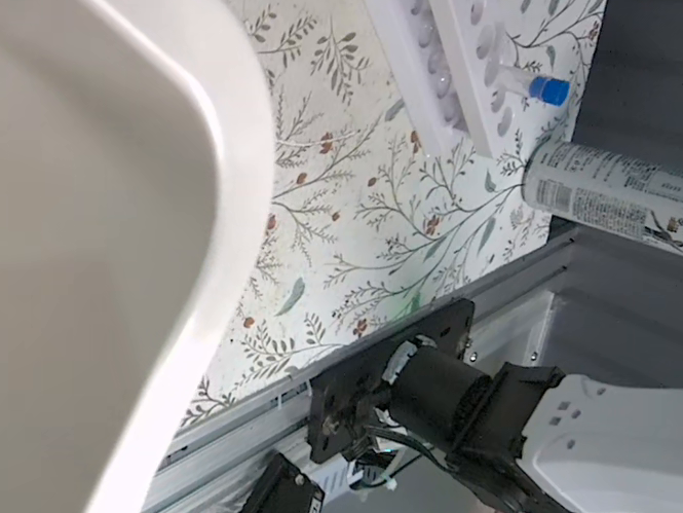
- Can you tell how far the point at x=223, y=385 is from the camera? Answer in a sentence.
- It's 40.7 cm away.
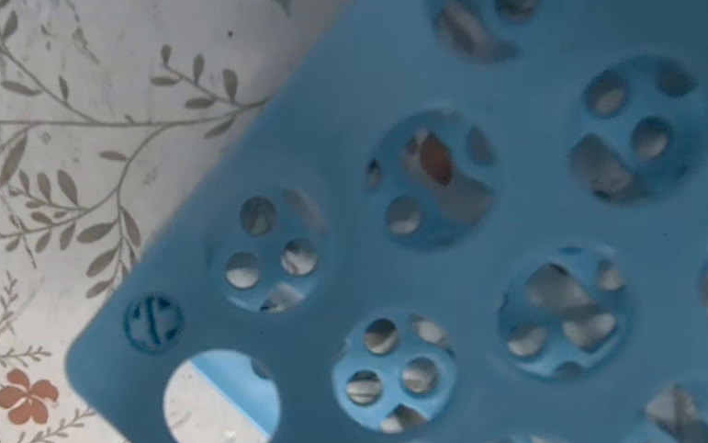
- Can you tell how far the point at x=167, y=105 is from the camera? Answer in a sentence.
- It's 13.3 cm away.
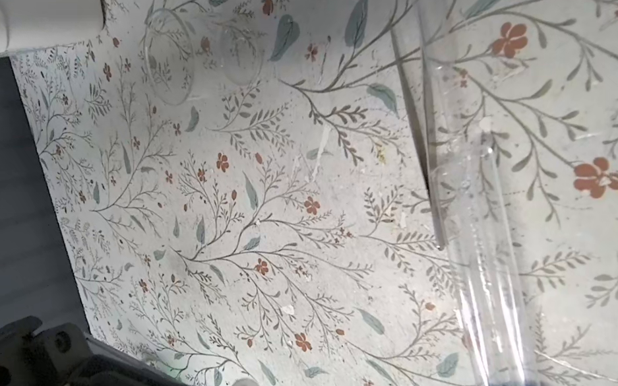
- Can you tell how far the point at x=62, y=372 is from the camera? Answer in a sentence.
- It's 14.8 cm away.
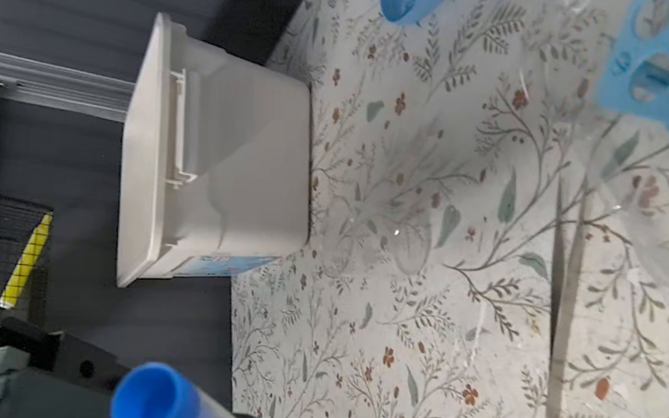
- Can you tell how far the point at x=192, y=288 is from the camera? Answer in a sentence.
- It's 87.8 cm away.
